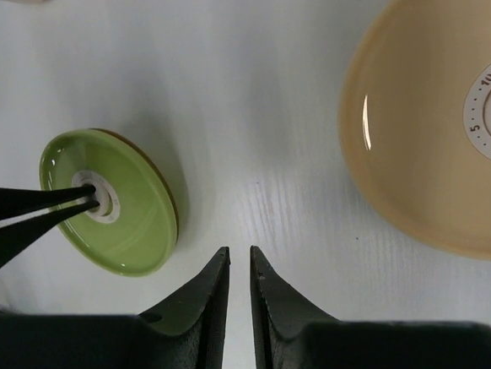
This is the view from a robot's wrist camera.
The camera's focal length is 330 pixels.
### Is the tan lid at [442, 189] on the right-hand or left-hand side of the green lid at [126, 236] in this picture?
Right.

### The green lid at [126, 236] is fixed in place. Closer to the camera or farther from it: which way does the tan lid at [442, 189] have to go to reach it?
Farther.

